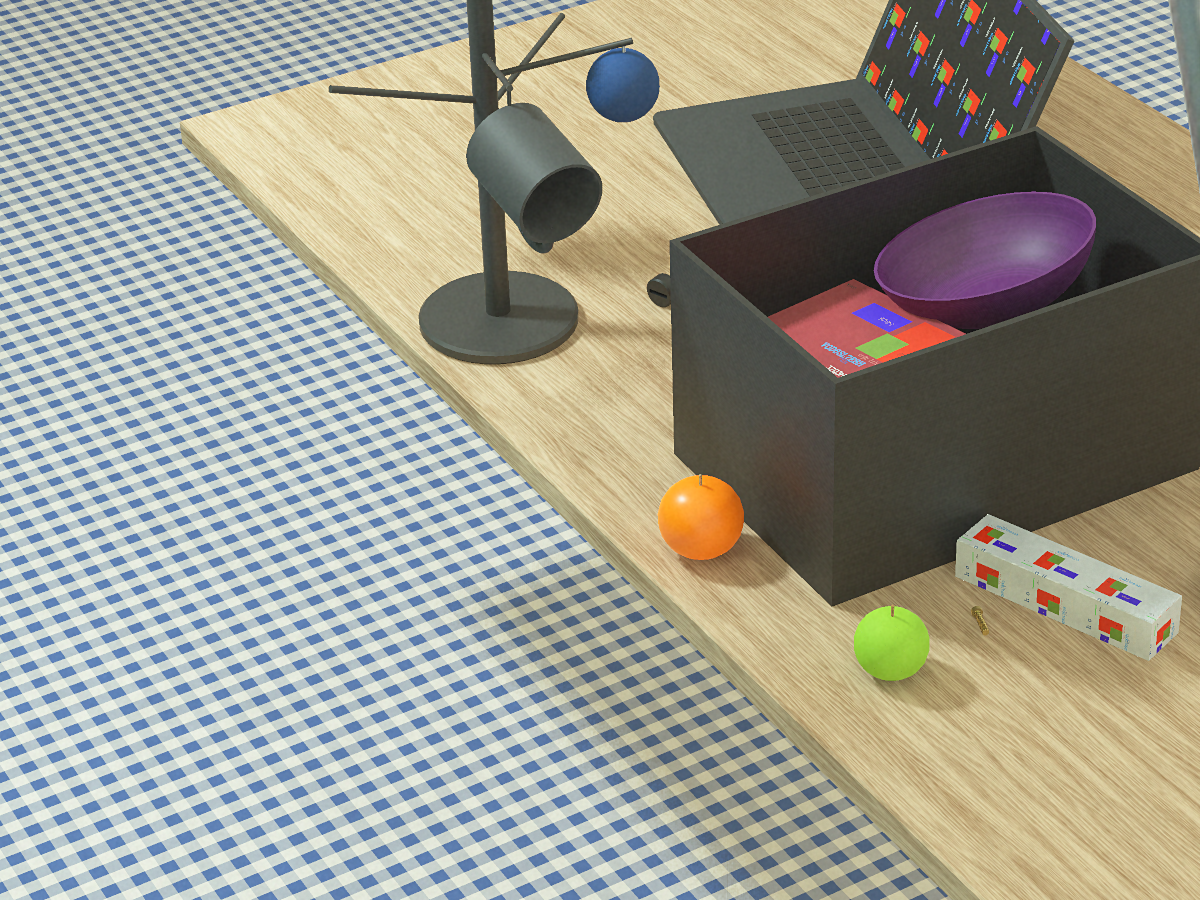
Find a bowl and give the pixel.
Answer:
[988,258]

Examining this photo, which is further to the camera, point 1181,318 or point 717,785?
point 717,785

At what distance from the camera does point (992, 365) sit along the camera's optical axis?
2.383m

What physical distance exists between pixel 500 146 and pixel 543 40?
11.11 inches

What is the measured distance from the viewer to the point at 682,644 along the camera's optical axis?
12.053 feet

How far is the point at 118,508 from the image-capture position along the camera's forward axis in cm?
395.4

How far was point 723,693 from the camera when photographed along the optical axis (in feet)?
11.785

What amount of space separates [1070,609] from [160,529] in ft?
5.915

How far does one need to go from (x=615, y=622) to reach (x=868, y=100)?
0.870 metres

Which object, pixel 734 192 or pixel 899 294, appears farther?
pixel 734 192

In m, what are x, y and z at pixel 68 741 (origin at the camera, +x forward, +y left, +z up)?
(3.557, 0.641, -0.352)

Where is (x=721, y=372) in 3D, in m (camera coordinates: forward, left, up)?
(2.483, -0.102, 0.065)

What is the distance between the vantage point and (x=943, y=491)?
2.428 m

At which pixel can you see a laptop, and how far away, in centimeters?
(880, 114), 310.5 centimeters

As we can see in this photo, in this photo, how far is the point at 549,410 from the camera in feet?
8.808

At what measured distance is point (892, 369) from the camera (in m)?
2.329

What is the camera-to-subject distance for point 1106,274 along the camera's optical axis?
102.44 inches

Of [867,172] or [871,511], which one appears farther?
[867,172]

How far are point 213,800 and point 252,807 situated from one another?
4.9 cm
